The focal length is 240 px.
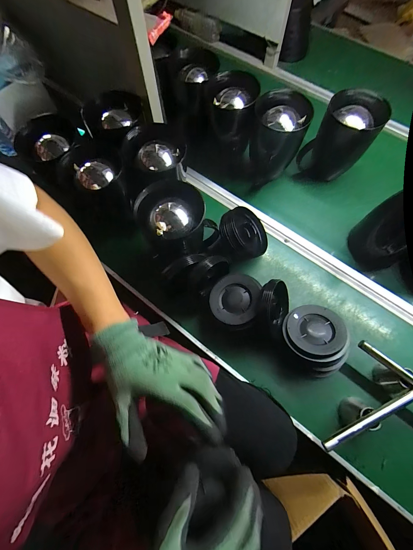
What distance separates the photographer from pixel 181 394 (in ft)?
0.907

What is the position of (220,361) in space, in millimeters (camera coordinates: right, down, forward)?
(31, 186, 527)

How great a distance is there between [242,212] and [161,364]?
1.327 ft

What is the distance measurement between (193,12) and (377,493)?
1.473 metres

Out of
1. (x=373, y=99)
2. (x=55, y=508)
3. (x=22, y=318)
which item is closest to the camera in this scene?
(x=22, y=318)

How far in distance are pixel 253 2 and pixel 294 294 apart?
3.119 feet

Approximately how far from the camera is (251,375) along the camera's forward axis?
0.525 m

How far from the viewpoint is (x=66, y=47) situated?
0.694 meters

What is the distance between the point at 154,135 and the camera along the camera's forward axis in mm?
522

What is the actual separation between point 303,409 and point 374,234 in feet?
1.353

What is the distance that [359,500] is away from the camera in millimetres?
430

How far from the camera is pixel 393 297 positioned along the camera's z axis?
574mm

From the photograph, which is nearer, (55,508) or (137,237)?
(55,508)

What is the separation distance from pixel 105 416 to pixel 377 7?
295.7cm

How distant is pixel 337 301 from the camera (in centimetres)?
57.4

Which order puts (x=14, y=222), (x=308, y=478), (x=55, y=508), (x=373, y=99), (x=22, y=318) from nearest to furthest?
(x=22, y=318)
(x=14, y=222)
(x=55, y=508)
(x=308, y=478)
(x=373, y=99)

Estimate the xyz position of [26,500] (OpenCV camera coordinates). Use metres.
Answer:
(-0.159, 0.199, 0.216)

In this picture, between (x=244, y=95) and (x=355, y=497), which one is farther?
(x=244, y=95)

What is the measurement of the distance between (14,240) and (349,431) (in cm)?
59.1

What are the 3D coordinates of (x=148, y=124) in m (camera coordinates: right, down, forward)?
(-0.124, -0.319, 0.519)

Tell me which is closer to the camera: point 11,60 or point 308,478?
point 308,478

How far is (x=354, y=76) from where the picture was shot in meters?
0.876

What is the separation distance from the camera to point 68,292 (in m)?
0.316
